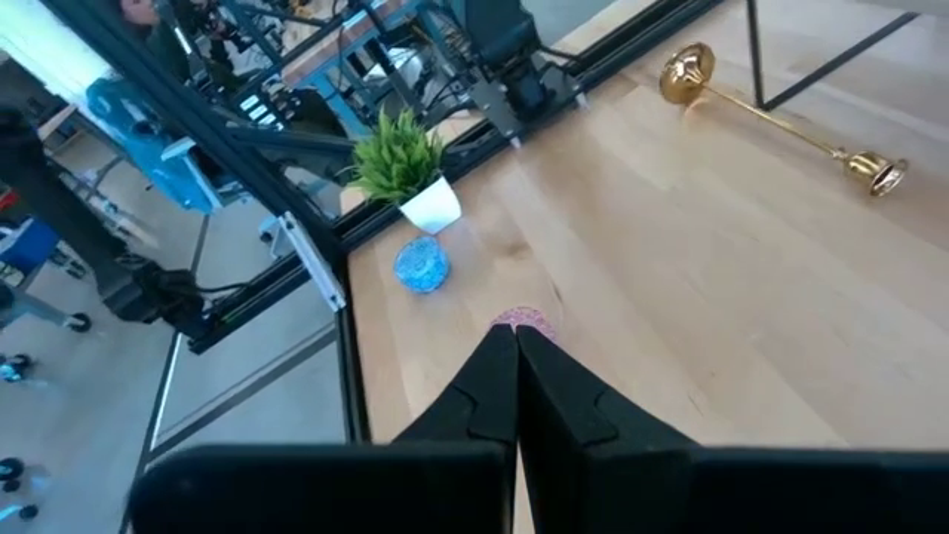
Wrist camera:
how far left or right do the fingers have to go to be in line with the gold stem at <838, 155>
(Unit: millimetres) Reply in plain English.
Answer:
The left/right displacement of the gold stem at <838, 155> relative to the tool tip is 304 millimetres to the right.
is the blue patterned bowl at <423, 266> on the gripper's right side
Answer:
no
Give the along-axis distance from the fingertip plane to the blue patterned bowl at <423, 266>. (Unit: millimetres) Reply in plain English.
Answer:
The axial distance from the jaws to the blue patterned bowl at <423, 266> is 416 millimetres.
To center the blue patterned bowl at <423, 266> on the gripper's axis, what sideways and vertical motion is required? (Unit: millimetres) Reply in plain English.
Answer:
To line the gripper up with the blue patterned bowl at <423, 266> in its own frame, it should move 67 millimetres to the left and 140 millimetres down.
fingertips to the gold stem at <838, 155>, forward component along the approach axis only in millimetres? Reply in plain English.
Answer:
Counting only the direction the gripper points, the gold stem at <838, 155> is ahead of the jaw tips by 323 millimetres.
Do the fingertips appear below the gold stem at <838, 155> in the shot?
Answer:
Yes.
